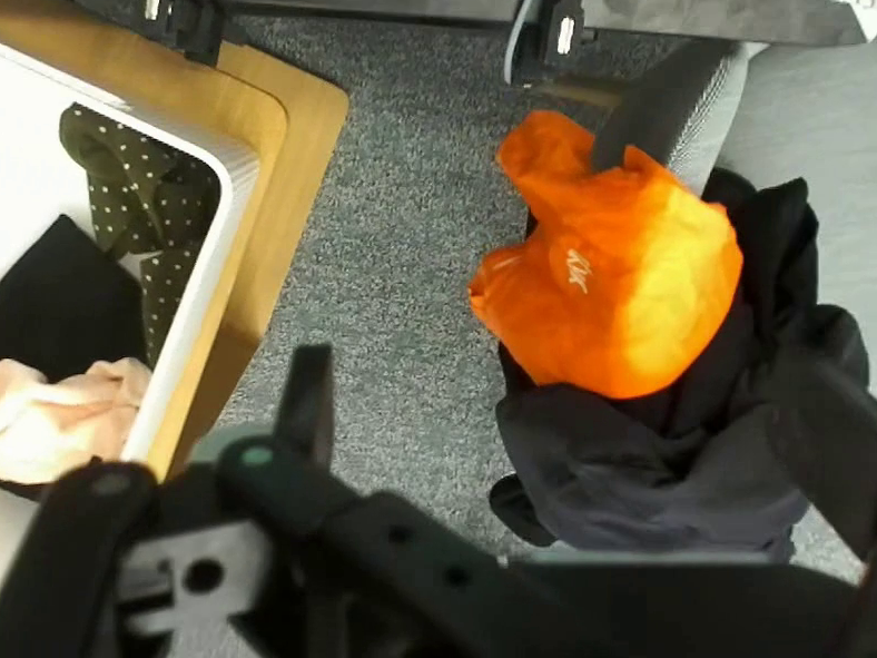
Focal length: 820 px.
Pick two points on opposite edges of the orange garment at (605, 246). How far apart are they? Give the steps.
Physical size ≈ 18.3 cm
Endpoints: (543, 384), (647, 156)
Apparent size = √((647 − 543)² + (384 − 156)²) = 251 px
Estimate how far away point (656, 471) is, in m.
0.493
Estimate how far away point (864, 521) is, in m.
0.128
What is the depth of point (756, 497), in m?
0.527
